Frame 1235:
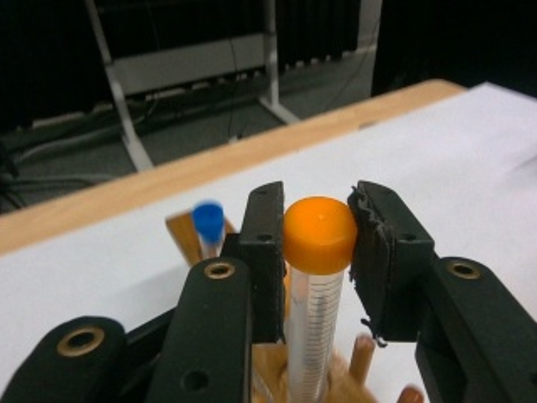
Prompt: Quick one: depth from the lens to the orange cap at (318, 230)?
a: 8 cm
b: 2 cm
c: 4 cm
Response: a

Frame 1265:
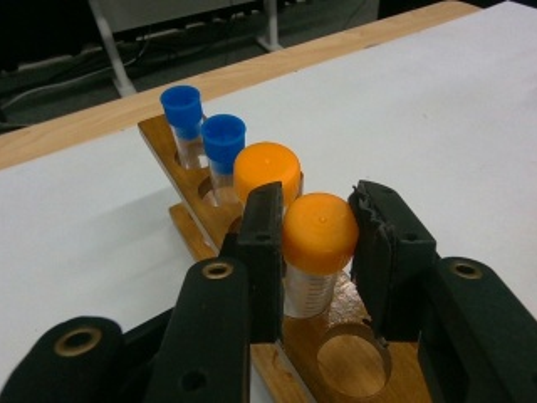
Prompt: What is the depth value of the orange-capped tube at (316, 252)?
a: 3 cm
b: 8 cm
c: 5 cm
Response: b

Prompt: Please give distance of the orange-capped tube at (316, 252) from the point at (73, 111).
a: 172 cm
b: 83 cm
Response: a

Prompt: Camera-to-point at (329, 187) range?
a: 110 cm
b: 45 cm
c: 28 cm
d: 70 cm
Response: c

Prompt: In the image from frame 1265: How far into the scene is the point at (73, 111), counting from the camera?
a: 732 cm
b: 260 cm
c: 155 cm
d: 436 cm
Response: c

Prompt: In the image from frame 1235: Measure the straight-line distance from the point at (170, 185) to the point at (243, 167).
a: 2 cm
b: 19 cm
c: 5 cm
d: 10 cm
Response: d

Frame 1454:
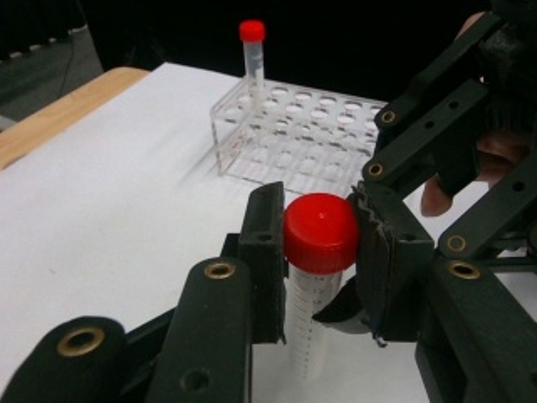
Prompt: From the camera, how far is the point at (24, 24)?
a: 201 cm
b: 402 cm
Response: a

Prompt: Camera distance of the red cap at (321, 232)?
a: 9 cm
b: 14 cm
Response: a

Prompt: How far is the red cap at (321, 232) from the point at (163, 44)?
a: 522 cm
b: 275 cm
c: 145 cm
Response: c

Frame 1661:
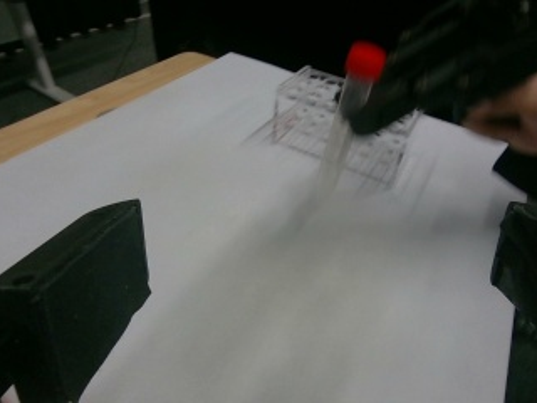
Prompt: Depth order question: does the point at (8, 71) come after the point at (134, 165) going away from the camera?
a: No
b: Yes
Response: b

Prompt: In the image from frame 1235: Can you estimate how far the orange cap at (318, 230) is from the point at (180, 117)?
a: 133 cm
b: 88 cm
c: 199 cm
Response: c

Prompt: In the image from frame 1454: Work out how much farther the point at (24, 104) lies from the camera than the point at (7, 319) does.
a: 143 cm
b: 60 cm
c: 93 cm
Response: a

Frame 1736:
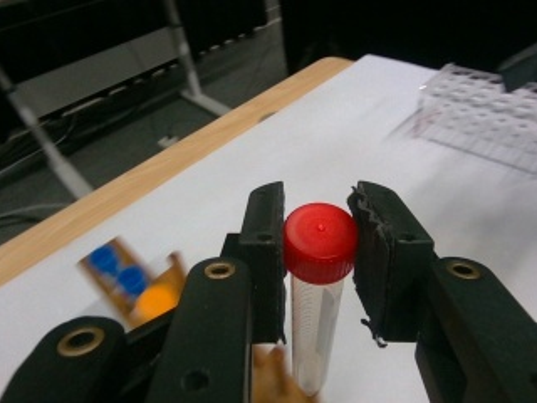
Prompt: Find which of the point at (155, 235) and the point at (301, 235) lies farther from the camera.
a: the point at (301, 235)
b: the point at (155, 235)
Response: b

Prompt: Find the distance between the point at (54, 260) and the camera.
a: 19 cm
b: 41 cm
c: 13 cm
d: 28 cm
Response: b

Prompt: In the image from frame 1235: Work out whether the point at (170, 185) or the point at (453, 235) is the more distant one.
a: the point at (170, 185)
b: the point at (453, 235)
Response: a

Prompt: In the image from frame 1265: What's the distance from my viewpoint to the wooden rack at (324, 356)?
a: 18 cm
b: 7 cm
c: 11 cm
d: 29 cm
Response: c

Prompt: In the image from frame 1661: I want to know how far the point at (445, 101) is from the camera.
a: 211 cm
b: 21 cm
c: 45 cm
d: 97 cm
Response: b

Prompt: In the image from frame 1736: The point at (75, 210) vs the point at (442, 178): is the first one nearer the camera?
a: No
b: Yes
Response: a

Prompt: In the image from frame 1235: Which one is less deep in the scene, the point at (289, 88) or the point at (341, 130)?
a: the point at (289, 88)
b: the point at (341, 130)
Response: b

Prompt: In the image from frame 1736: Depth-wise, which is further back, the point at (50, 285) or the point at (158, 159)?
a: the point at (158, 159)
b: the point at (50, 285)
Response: a

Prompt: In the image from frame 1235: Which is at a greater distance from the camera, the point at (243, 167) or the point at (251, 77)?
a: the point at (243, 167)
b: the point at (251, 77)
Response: b

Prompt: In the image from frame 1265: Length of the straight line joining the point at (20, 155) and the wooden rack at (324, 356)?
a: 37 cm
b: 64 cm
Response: a

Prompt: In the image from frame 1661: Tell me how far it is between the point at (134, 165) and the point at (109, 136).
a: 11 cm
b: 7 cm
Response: b

